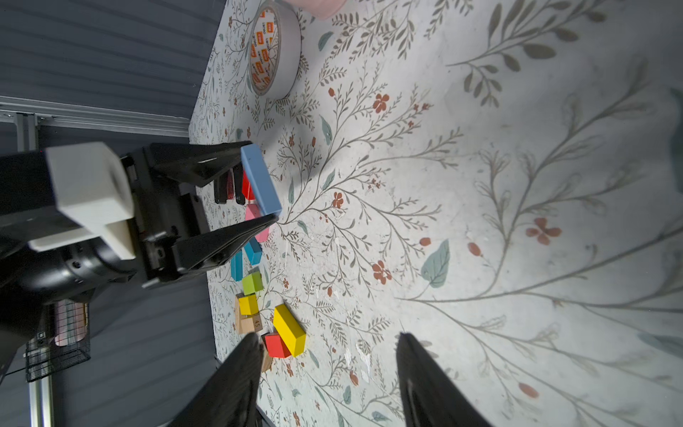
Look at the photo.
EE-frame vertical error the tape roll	9 cm up.
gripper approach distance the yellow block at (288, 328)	15 cm.
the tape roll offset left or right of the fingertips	6 cm to the left.
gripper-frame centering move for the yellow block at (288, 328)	6 cm to the left; 18 cm down.
